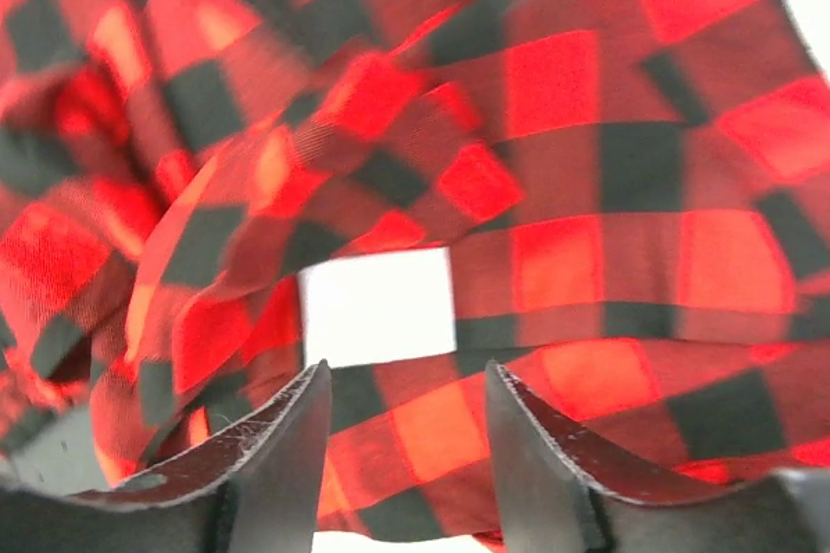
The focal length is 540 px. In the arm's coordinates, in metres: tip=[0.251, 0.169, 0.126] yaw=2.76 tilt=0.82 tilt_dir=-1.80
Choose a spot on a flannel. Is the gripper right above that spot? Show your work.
Flannel: pixel (628, 147)
Going straight down, the gripper lands at: (447, 336)
Offset right in the image ≈ 0.078 m
Offset up in the image ≈ 0.082 m
Image right, in the arm's axes = (cos(yaw), sin(yaw)) = (cos(2.76), sin(2.76)) = (-0.928, 0.372)
Image up, in the arm's axes = (-sin(yaw), cos(yaw)) = (-0.372, -0.928)
Move = offset right × image right + offset up × image up = 0.078 × (-0.928, 0.372) + 0.082 × (-0.372, -0.928) = (-0.103, -0.047) m
New position = tip + move = (0.251, 0.169) + (-0.103, -0.047) = (0.148, 0.122) m
Distance to move = √((-0.103)² + (-0.047)²) = 0.113 m
Lined up (within 0.02 m)? 0.113 ≥ 0.02, so no
